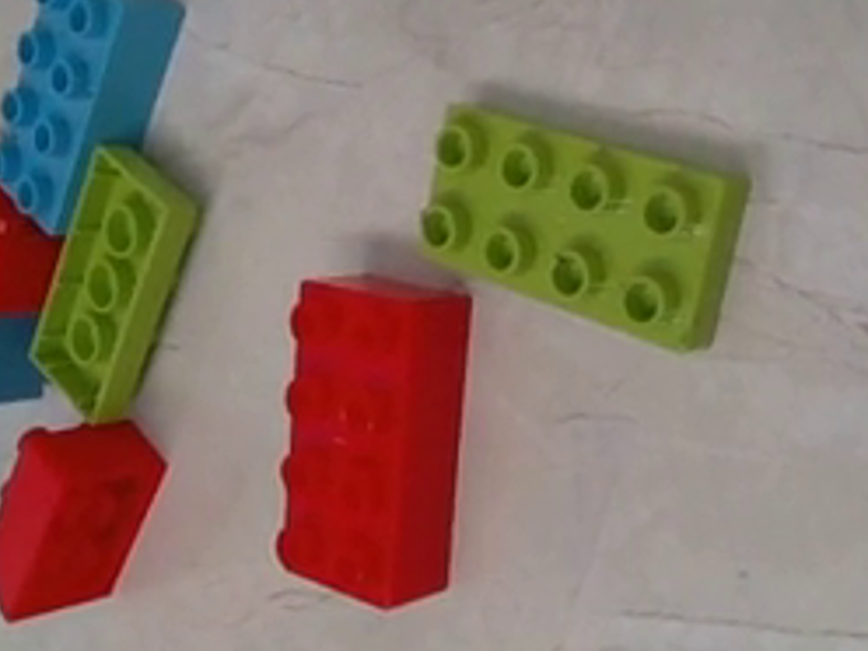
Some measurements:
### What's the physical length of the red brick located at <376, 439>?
6.6 centimeters

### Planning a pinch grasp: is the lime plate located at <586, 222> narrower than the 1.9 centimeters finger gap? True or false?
False

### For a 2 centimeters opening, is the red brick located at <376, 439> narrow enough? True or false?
False

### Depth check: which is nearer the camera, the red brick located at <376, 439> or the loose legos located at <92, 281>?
The red brick

